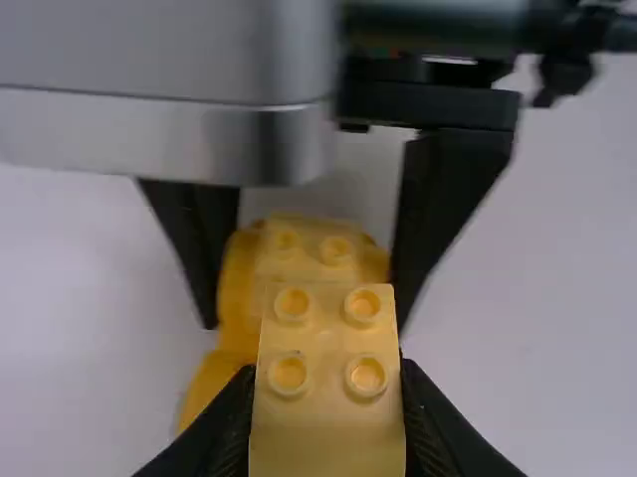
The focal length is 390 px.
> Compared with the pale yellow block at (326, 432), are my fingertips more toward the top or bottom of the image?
top
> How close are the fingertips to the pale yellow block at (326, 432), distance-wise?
16 mm
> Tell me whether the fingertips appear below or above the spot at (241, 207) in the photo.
below
